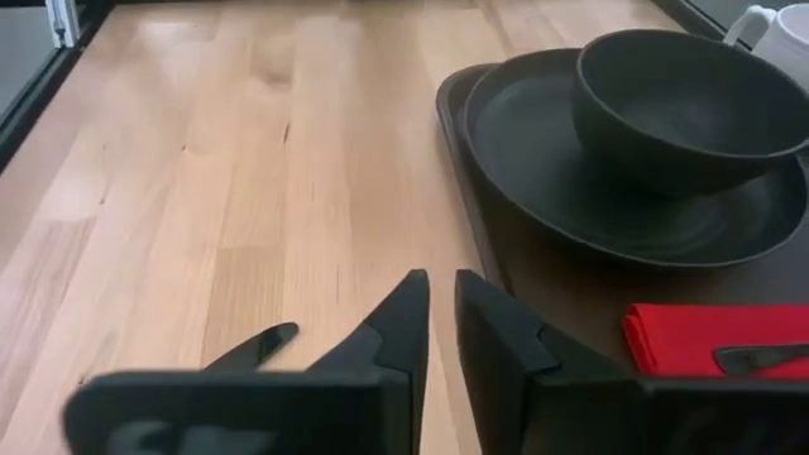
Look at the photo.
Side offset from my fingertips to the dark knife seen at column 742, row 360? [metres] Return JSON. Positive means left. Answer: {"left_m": -0.179}
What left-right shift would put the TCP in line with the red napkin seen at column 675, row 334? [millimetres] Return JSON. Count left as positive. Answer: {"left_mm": -144}
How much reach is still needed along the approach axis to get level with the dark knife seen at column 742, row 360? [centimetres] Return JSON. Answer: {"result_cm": 9.2}
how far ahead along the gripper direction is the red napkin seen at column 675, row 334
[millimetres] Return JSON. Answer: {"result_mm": 102}
